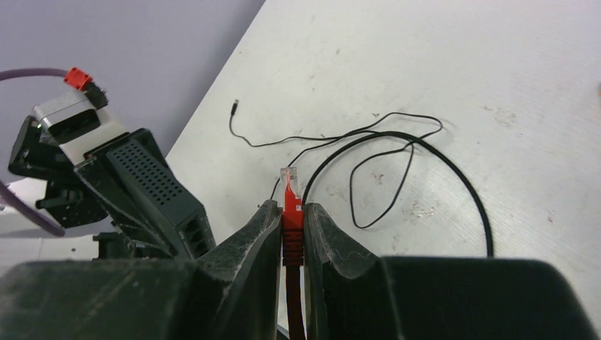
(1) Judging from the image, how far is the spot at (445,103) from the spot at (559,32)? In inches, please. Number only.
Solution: 5.2
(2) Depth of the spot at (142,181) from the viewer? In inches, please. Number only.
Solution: 9.2
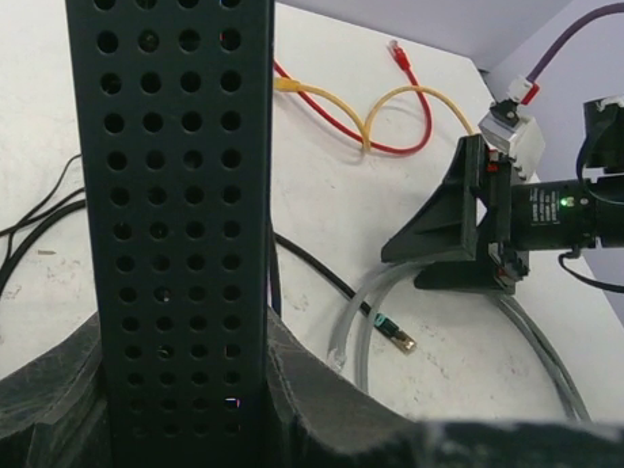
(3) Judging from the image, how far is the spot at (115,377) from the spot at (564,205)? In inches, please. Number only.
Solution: 18.3
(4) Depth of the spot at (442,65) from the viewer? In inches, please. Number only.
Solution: 35.6
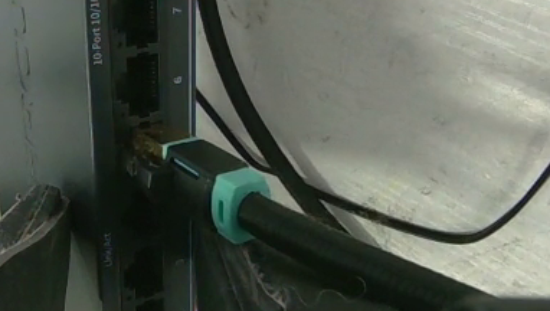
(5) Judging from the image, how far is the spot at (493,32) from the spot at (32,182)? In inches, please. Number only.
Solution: 5.0
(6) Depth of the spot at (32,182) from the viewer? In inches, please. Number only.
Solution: 5.8
